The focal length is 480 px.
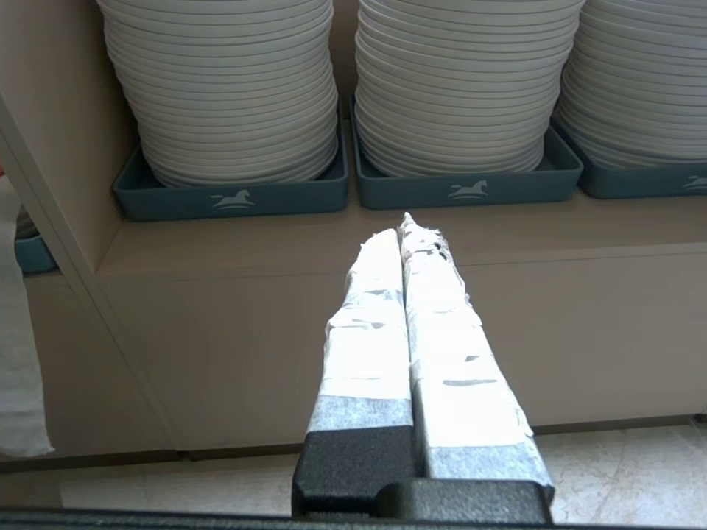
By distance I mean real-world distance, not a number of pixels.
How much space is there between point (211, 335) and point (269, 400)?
139 mm

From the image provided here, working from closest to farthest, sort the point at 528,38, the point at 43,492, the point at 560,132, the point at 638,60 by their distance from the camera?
the point at 528,38, the point at 638,60, the point at 560,132, the point at 43,492

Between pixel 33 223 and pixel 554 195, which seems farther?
pixel 554 195

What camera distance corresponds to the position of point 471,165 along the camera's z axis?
513 mm

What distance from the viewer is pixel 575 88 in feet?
1.782

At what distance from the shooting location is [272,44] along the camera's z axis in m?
0.444

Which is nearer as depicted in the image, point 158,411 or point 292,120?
point 292,120

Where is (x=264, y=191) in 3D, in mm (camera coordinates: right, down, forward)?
(-96, -80, 511)

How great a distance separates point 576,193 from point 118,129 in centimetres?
52.6

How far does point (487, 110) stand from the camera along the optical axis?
474mm

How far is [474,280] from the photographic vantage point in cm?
49.7

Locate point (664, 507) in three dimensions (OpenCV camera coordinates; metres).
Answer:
(0.439, 0.343, 0.650)

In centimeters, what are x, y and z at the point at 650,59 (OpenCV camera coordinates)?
(30.4, -21.0, 47.3)

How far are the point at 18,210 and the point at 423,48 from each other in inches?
16.49

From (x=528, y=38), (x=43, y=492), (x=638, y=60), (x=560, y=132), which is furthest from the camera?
(x=43, y=492)

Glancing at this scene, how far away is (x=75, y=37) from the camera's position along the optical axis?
0.447 metres

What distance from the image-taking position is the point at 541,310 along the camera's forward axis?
20.94 inches

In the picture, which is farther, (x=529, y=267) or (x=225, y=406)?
(x=225, y=406)

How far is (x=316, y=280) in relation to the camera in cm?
48.4

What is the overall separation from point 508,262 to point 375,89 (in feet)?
0.765

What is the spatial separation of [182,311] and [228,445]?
279 mm

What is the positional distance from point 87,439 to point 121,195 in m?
0.377

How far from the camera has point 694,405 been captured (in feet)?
2.288
